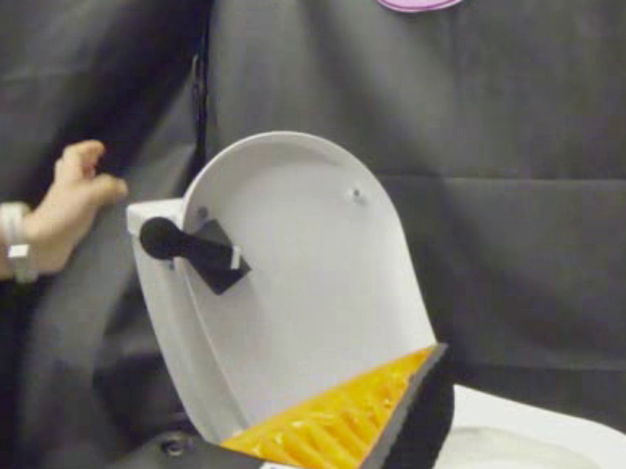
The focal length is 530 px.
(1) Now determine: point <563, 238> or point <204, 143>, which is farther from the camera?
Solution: point <204, 143>
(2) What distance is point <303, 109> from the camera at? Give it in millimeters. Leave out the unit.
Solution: 958
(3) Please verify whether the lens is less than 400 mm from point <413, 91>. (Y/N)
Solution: N
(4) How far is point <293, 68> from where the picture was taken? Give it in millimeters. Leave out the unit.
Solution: 956
